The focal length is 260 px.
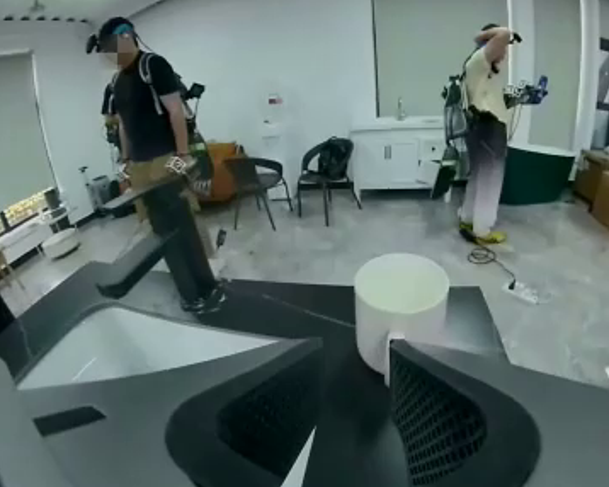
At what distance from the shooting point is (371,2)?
1907mm

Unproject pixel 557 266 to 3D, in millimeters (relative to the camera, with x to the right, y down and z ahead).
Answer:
(1590, 199, 1176)

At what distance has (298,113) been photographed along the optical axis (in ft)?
8.783

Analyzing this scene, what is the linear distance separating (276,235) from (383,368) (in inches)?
81.21

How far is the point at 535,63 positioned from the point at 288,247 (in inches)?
128.60

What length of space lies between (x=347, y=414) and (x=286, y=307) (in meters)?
0.168

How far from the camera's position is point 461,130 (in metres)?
1.305

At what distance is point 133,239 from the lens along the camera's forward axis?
8.859ft

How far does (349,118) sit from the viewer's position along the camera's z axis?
257.7 cm

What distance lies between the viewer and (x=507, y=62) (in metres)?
1.831

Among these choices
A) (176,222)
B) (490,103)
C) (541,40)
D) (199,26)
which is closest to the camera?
(176,222)

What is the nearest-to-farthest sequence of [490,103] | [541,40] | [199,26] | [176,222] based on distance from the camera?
[176,222], [490,103], [541,40], [199,26]

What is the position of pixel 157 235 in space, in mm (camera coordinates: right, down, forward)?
(-189, -7, 323)

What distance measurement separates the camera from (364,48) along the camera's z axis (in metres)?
2.167

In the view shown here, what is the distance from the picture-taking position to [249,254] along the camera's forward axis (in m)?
2.050

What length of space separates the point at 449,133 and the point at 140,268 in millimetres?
1686

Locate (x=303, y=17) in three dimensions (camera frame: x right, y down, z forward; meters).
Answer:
(-0.121, -2.332, 2.149)

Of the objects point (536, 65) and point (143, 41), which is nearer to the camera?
point (536, 65)

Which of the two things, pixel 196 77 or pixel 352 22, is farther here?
pixel 196 77

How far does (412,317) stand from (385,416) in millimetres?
103

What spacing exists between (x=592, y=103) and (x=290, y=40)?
144.20 inches

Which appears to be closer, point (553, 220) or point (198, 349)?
point (198, 349)

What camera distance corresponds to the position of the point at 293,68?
8.044 ft
